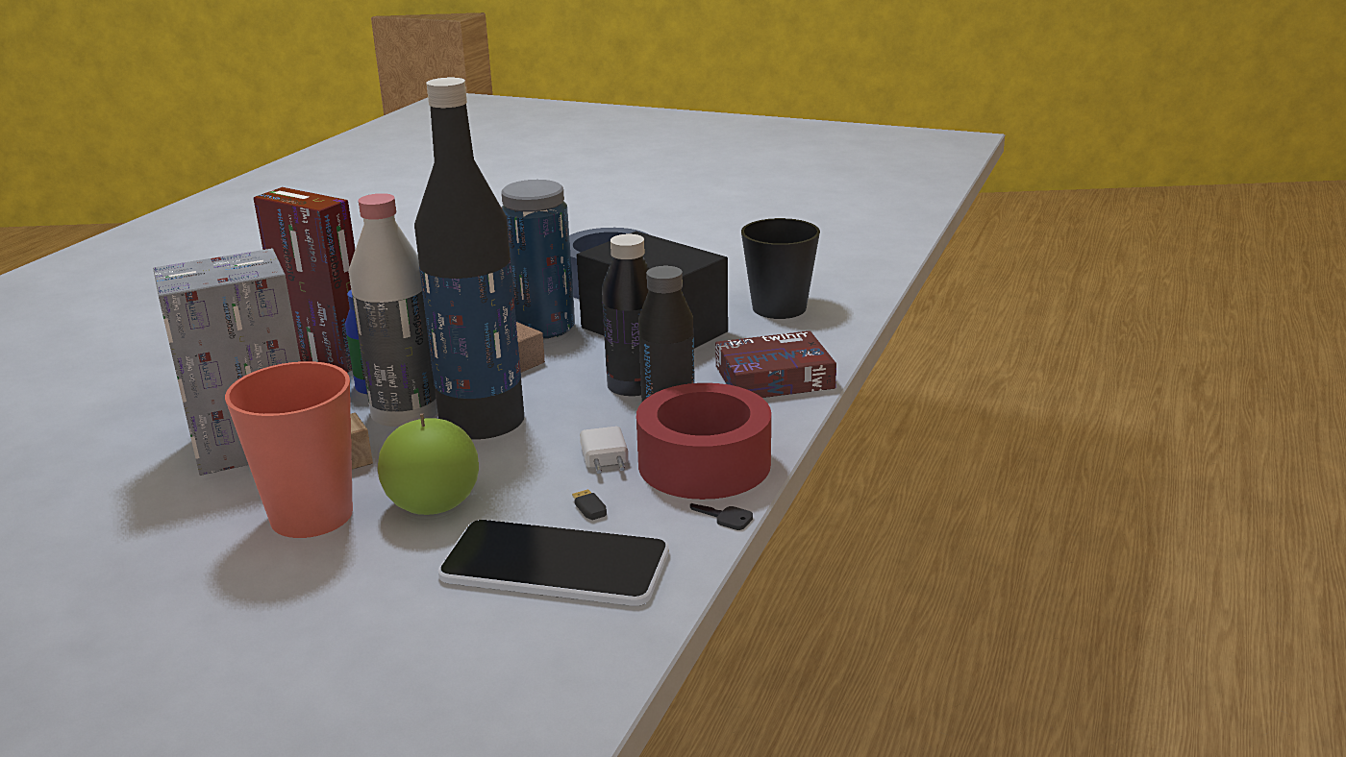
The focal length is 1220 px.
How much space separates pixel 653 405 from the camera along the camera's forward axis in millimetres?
1002

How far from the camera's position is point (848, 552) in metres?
2.126

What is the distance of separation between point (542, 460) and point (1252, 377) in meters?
2.172

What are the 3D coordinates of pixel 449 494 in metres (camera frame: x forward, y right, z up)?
(0.922, -0.169, -0.088)

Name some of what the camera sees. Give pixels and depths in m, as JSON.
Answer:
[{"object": "key", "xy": [727, 516], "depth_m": 0.931}, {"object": "cup", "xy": [297, 444], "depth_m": 0.881}]

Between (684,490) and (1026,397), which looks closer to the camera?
(684,490)

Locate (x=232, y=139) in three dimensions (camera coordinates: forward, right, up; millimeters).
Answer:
(3749, -1355, 735)

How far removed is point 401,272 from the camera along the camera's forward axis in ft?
3.368

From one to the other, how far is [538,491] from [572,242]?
0.452 m

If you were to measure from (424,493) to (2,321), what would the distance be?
694 millimetres

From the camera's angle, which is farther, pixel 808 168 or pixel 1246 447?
pixel 1246 447

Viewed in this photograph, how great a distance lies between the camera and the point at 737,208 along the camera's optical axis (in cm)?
160.1

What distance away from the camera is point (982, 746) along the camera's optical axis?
1697 millimetres

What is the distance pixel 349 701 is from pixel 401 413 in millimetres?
363

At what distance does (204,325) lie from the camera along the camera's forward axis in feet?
3.168

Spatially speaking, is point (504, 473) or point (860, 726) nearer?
point (504, 473)

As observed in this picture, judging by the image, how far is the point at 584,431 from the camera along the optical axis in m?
1.031

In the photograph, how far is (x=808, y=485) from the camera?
233.0 cm
